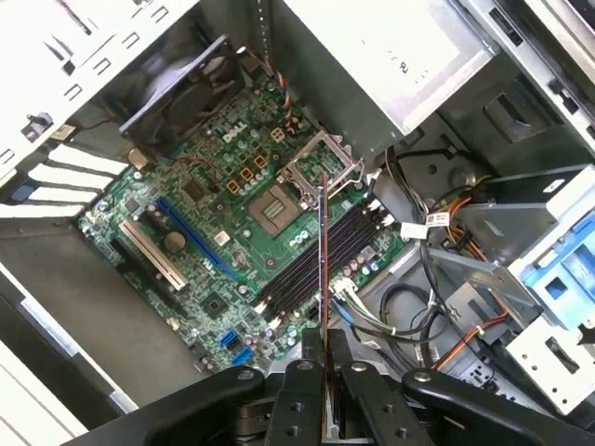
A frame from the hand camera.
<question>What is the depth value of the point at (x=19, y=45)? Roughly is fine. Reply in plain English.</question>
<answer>Along the camera's viewing axis, the point at (x=19, y=45) is 37 cm out.</answer>
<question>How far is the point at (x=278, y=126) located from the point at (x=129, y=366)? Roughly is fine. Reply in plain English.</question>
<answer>The segment joining the point at (x=278, y=126) and the point at (x=129, y=366) has a length of 25 cm.</answer>
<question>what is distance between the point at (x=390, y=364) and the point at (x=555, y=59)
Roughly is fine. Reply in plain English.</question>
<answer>The distance of the point at (x=390, y=364) from the point at (x=555, y=59) is about 30 cm.</answer>
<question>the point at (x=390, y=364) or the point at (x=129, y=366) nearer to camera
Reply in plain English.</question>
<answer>Checking the point at (x=390, y=364) against the point at (x=129, y=366), the one with less depth is the point at (x=129, y=366).</answer>
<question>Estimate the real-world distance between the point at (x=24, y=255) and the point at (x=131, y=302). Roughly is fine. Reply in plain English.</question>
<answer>The actual distance between the point at (x=24, y=255) and the point at (x=131, y=302) is close to 10 cm.</answer>
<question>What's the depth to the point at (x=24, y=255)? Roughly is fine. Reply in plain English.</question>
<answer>The scene depth at the point at (x=24, y=255) is 28 cm.</answer>
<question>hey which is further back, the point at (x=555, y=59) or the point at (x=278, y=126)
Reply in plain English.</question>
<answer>Comparing how far the point at (x=555, y=59) and the point at (x=278, y=126) are from the camera, the farther is the point at (x=278, y=126).</answer>
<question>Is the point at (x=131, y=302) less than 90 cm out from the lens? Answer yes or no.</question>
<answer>yes</answer>
